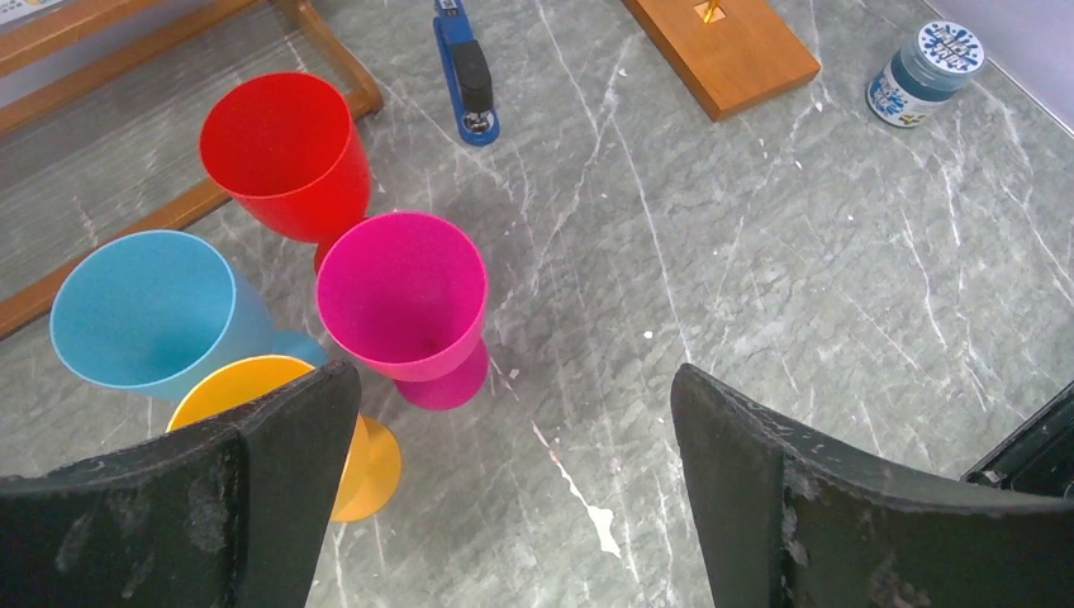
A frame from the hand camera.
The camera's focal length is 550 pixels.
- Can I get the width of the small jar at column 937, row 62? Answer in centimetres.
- 6.0 centimetres
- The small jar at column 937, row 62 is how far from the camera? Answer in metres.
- 0.464 metres
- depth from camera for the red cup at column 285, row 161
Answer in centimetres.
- 35.4 centimetres
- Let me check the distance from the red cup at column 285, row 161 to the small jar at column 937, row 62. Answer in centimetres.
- 53.3 centimetres
